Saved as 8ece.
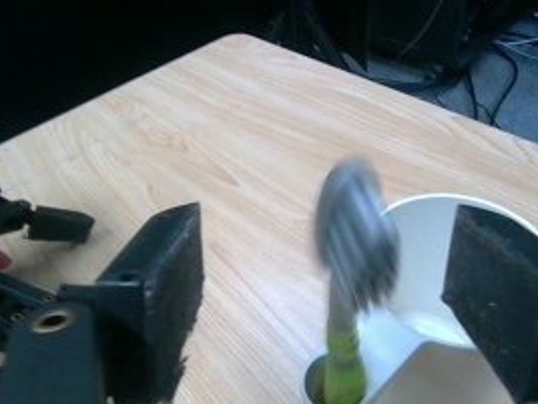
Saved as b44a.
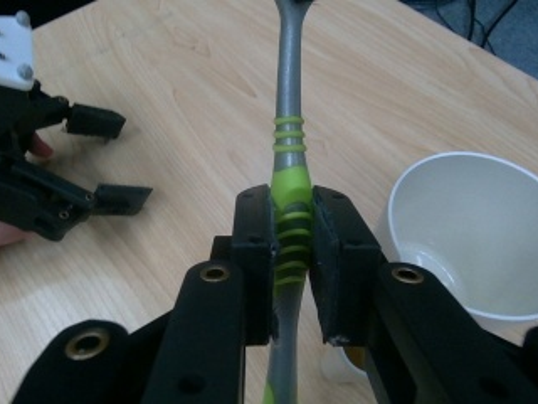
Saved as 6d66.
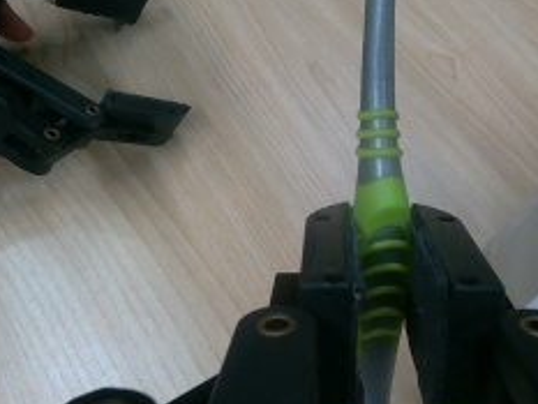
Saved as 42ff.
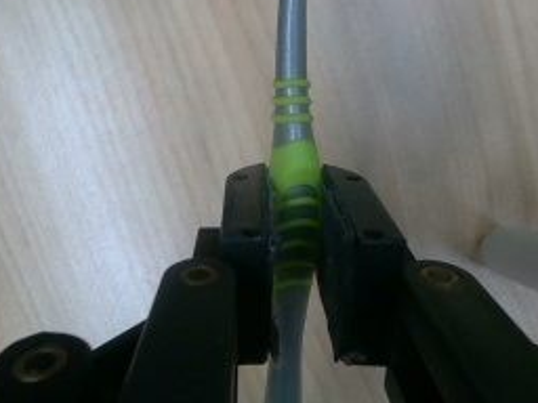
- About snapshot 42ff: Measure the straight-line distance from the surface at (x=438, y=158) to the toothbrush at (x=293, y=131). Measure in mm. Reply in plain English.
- Best guess: 94 millimeters.
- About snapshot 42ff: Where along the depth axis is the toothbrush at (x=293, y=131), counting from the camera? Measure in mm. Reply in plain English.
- Somewhere near 98 millimeters.
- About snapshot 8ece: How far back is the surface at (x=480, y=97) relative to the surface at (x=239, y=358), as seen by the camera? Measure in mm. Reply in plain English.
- Just about 1224 millimeters.
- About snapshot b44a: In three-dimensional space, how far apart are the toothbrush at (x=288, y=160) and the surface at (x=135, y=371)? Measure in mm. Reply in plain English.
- They're about 63 millimeters apart.
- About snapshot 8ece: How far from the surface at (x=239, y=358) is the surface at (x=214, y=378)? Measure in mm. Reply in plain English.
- Just about 18 millimeters.
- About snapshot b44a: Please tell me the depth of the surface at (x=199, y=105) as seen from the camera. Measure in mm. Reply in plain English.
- It's roughly 320 millimeters from the lens.
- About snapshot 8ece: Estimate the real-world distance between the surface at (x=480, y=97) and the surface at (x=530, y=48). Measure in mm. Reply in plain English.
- About 420 millimeters, straight-line.
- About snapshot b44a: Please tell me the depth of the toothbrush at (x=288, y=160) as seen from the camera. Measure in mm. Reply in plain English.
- Somewhere near 100 millimeters.
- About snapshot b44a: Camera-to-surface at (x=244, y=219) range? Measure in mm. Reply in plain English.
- That's 87 millimeters.
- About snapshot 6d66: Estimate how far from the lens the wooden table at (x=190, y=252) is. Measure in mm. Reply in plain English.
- About 229 millimeters.
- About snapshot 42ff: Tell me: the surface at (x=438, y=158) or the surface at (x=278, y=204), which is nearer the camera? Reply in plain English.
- That would be the surface at (x=278, y=204).
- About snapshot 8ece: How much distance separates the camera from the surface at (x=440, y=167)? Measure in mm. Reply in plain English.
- About 346 millimeters from the camera.
